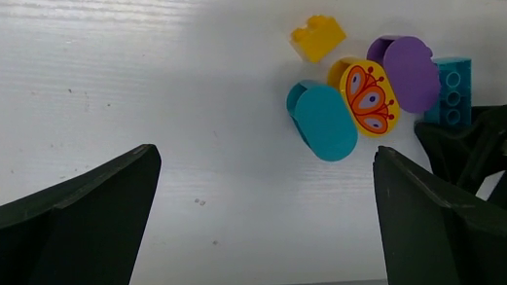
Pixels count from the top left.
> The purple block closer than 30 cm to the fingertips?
Yes.
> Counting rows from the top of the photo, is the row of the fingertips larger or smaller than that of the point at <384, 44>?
Larger.
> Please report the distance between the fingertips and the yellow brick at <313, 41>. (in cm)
14.6 cm.
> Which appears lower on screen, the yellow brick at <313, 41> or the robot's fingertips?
The robot's fingertips.
